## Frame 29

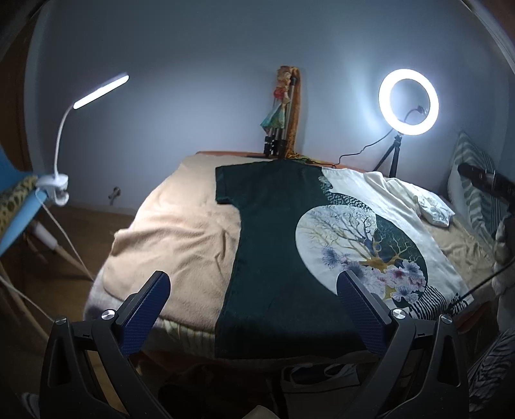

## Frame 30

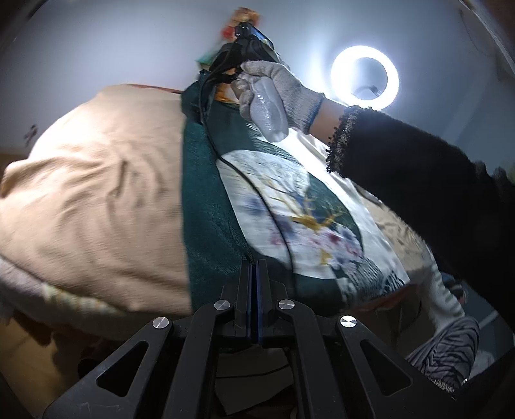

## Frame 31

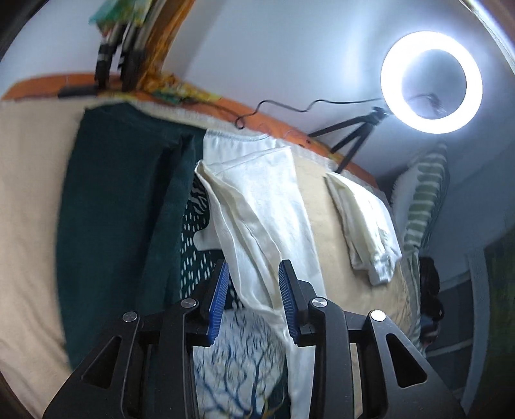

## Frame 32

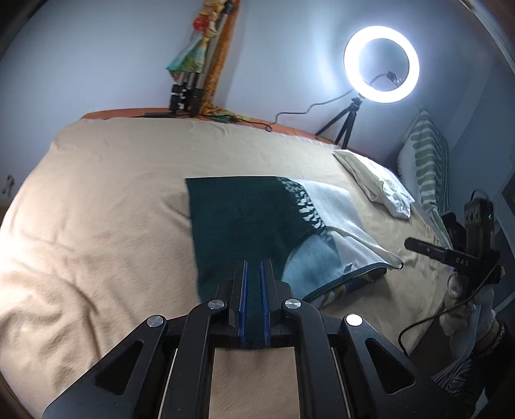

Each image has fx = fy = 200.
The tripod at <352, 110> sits 51.2 centimeters from the camera.
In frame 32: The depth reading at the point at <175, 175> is 25.8 centimeters.
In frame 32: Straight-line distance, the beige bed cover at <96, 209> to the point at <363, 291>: 35.5 centimeters.
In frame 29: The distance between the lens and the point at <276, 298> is 22.0 centimeters.
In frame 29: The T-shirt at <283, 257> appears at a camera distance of 28.0 centimeters.
